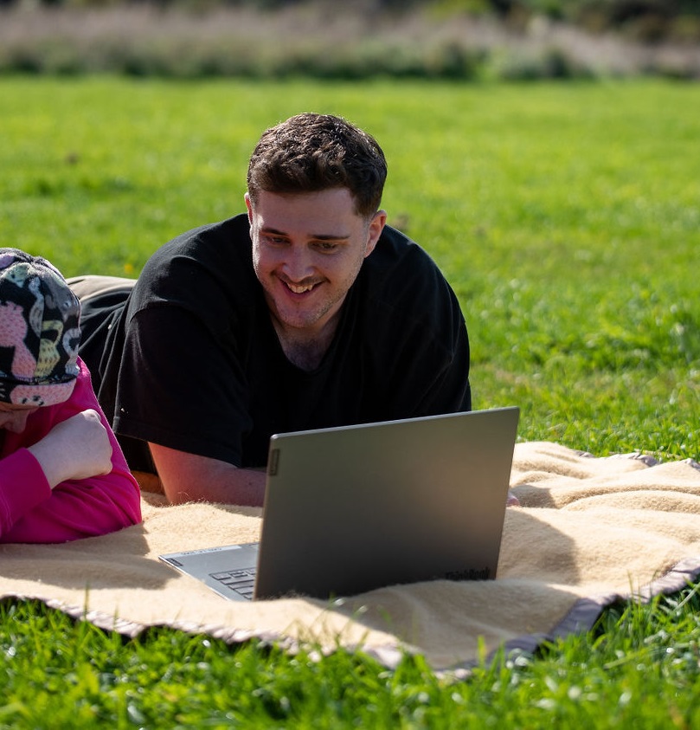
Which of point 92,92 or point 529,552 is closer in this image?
point 529,552

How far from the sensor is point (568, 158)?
13367 mm

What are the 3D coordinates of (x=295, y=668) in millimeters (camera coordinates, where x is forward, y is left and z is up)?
(2471, 113, -630)

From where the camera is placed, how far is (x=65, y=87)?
1873 centimetres

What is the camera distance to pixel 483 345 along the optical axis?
6094mm

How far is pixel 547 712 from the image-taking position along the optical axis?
2336 mm

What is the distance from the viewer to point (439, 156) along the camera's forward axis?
523 inches

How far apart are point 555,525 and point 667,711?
3.82 ft

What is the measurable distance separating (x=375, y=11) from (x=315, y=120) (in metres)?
29.4

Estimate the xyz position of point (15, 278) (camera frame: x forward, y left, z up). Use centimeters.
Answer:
(319, 90, 23)

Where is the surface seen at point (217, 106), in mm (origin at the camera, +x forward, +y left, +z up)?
(16938, 1881, 3664)

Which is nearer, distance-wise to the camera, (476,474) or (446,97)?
(476,474)

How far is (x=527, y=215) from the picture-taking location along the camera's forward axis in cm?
989

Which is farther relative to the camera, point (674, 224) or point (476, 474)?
point (674, 224)

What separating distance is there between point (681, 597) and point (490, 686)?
77 centimetres

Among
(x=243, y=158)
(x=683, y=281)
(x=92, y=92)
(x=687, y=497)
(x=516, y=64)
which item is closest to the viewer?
(x=687, y=497)

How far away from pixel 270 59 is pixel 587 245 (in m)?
15.3

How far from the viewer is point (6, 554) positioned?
3256 millimetres

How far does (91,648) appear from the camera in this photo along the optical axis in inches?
107

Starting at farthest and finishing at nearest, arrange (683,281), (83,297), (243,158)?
(243,158), (683,281), (83,297)

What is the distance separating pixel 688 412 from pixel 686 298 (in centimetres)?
188

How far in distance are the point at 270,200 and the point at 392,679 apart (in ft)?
5.42

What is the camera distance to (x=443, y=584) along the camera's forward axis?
9.66 ft
